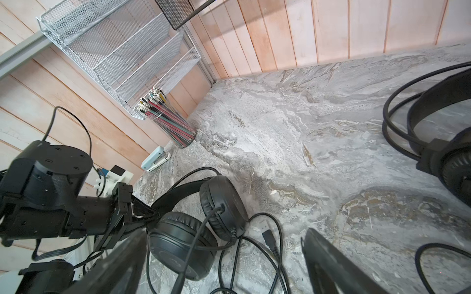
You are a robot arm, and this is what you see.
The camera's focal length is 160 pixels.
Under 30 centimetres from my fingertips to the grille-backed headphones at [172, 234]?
yep

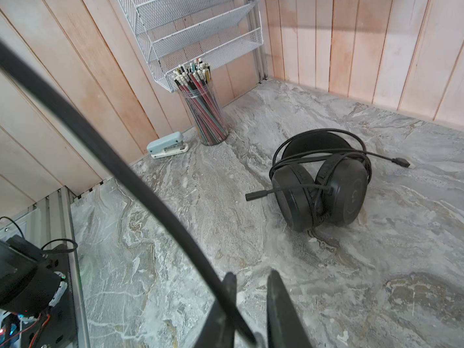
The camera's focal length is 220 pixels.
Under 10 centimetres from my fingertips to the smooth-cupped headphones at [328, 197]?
nope

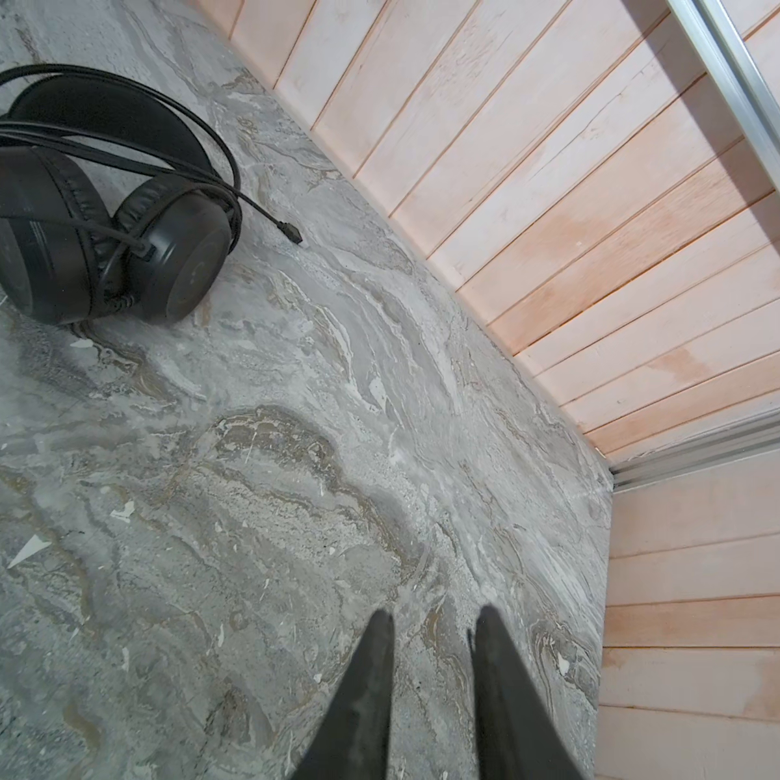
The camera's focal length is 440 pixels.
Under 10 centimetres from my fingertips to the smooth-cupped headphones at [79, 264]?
nope

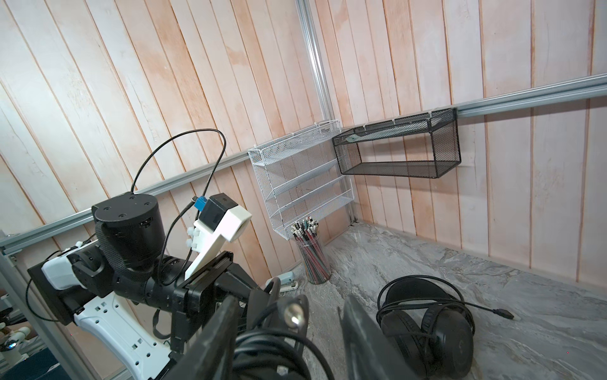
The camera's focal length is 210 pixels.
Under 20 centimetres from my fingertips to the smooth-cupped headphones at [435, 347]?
nope

